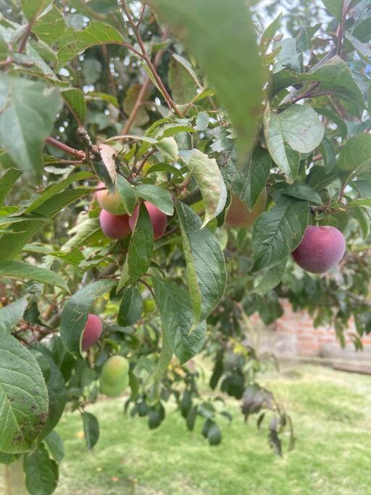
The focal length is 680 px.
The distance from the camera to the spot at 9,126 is 14.6 inches.
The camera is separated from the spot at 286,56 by 22.9 inches.
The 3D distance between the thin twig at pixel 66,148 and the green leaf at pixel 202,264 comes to 5.5 inches.
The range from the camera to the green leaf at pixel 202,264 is 21.1 inches.
